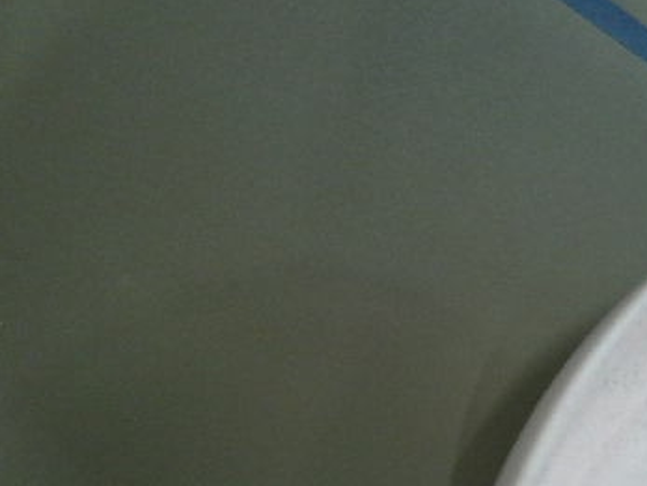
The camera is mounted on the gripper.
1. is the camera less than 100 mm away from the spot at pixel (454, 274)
nope
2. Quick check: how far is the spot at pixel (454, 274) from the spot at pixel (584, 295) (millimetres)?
It's about 56 mm.
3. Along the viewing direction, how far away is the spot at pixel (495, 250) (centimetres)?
Roughly 28.6 cm.
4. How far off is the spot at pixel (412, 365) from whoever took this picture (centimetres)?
I'd estimate 27.9 cm.
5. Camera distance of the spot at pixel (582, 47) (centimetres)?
Around 29.1 cm.
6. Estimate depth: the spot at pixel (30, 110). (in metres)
It's about 0.223 m away.
